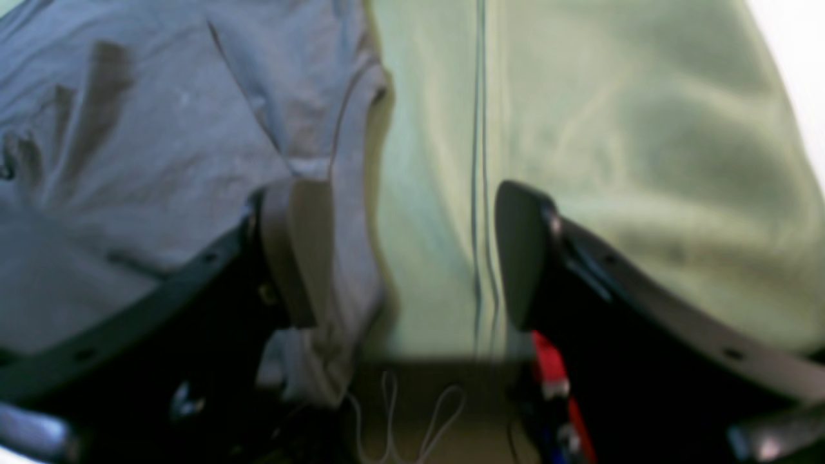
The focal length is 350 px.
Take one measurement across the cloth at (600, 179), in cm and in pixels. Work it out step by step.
Real span ≈ 23.5 cm
Opposite edges: (370, 179), (815, 179)
Apparent span = 815 - 370 = 445 px
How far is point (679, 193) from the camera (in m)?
0.184
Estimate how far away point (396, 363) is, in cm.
16.8
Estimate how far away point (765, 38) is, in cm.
21.2
